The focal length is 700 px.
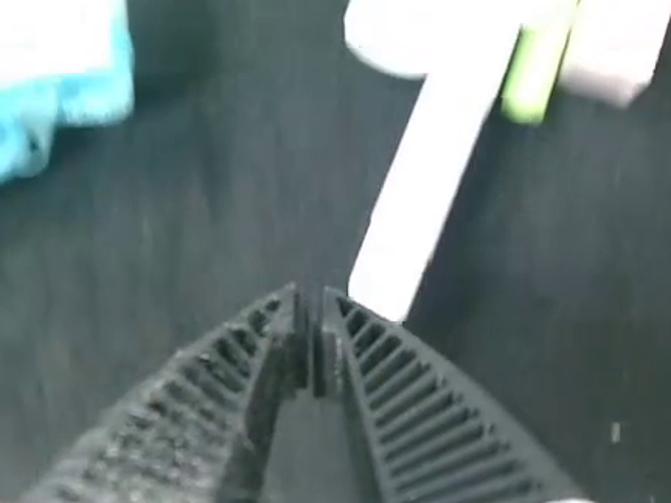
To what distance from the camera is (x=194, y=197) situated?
0.507ft

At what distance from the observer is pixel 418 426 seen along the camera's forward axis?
0.097 metres

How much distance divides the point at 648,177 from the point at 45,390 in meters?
0.134

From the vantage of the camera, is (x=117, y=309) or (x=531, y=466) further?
(x=117, y=309)

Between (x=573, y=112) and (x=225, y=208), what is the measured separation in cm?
7.8

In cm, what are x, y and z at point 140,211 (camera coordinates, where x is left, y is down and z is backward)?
(4.3, -0.9, -15.5)

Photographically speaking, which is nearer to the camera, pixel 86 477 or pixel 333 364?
pixel 86 477

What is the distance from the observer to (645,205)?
14.6 cm

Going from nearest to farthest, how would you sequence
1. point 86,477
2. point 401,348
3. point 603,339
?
point 86,477, point 401,348, point 603,339

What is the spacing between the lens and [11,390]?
15.2 cm

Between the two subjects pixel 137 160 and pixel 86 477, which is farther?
pixel 137 160

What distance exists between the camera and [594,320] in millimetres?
144

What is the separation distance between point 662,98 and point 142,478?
0.127 metres

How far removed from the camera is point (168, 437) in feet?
0.311

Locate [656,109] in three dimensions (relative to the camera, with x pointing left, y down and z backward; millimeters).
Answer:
(-69, -30, -148)

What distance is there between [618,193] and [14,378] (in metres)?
0.133

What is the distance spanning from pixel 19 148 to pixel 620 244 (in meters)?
0.129

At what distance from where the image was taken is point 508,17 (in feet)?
0.459

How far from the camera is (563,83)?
5.86 inches

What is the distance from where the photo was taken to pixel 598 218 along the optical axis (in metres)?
0.147

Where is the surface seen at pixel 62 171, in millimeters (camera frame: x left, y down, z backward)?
(61, -18, -158)

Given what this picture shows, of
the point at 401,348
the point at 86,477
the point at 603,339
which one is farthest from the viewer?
the point at 603,339

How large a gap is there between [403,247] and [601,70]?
5.4 centimetres
